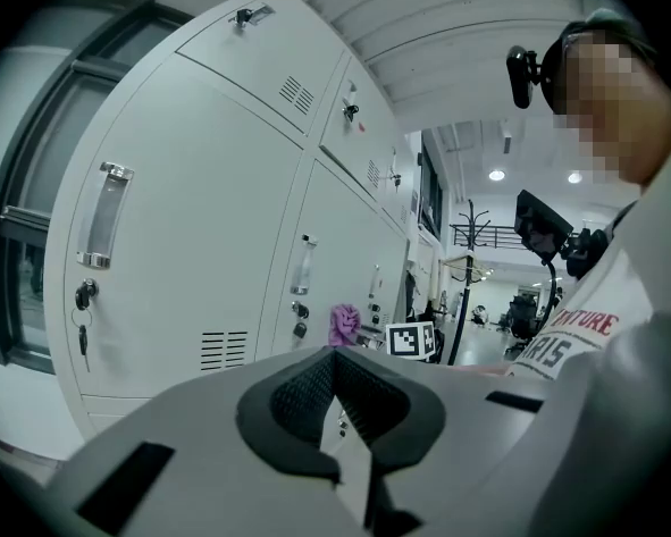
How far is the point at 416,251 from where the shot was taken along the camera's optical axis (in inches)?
54.79

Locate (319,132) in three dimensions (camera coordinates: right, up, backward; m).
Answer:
(-0.031, 0.273, -0.287)

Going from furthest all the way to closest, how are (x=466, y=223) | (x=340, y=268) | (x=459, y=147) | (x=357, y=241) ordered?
(x=466, y=223)
(x=459, y=147)
(x=357, y=241)
(x=340, y=268)

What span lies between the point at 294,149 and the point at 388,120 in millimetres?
521

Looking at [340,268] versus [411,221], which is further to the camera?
[411,221]

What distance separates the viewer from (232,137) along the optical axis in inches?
6.92

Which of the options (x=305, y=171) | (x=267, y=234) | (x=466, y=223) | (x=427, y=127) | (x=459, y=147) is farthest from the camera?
(x=466, y=223)

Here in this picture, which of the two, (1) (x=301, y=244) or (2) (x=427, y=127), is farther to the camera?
(2) (x=427, y=127)

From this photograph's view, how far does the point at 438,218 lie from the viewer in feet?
16.09

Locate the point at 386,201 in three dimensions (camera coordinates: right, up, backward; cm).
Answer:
(17.3, 22.7, -54.5)

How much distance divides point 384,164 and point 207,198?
532 mm

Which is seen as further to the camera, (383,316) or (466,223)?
(466,223)

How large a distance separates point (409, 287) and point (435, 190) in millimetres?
4712

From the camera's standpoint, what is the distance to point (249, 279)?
23.2 cm

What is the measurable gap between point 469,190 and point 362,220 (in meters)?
6.86

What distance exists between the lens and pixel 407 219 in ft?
2.40

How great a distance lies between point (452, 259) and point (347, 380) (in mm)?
1621

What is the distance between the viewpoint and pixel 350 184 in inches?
15.05

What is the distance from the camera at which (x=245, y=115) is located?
0.18 metres

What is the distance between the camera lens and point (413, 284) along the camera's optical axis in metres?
1.34

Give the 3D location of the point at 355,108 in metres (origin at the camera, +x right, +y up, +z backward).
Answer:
(0.048, 0.369, -0.306)

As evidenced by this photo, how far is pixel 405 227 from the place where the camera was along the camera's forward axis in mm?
724

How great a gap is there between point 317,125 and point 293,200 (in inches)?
6.86
